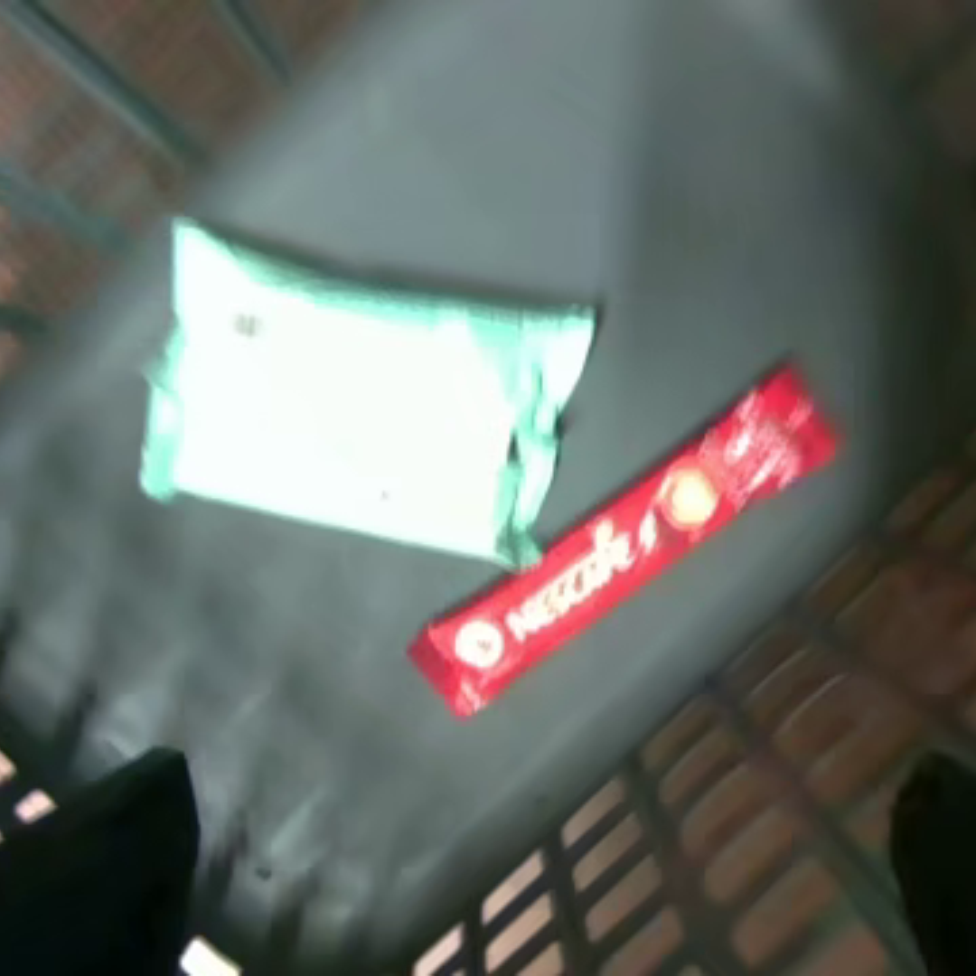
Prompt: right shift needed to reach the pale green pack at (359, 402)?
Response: no

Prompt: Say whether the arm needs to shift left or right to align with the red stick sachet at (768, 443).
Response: right

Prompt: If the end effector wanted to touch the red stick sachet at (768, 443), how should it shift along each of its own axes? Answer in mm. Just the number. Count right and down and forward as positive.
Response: [75, 41, 195]

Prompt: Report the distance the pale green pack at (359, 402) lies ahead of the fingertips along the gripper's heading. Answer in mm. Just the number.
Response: 185

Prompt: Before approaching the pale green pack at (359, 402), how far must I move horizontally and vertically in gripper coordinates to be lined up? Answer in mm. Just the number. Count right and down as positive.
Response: [-55, 23]

